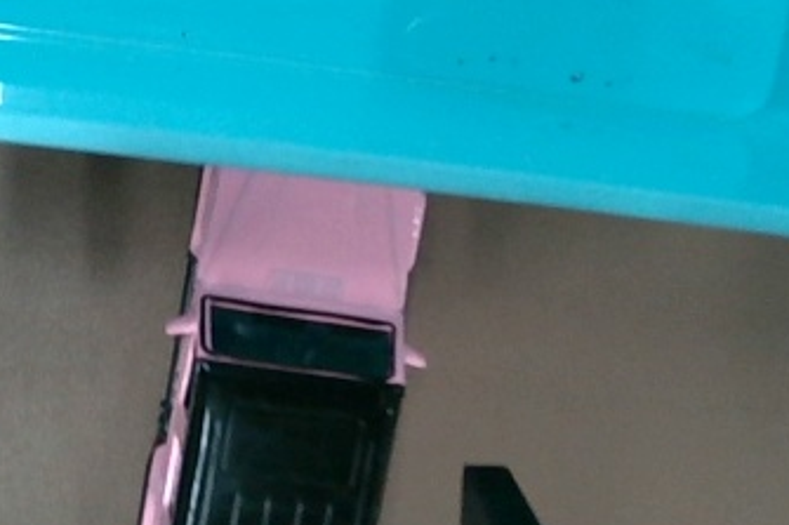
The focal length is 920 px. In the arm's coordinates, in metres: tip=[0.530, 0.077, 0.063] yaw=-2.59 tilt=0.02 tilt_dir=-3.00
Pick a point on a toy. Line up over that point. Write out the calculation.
Toy: pixel (281, 500)
Spot straight below the gripper: (204, 455)
Gap right in the image: about 0.015 m
Gap up in the image: about -0.009 m
Image right, in the arm's axes = (cos(yaw), sin(yaw)) = (cos(-2.59), sin(-2.59)) = (-0.852, -0.524)
Image up, in the arm's axes = (-sin(yaw), cos(yaw)) = (0.524, -0.852)
Move = gap right * image right + gap up * image up = 0.015 * (-0.852, -0.524) + (-0.009) * (0.524, -0.852) = (-0.017, 0.000) m
Target = tip + move = (0.530, 0.077) + (-0.017, 0.000) = (0.513, 0.077) m
Distance to move = sqrt((-0.017)^2 + 0.000^2) = 0.017 m
Lined up to begin with (within 0.02 m)? 0.017 < 0.02, so yes
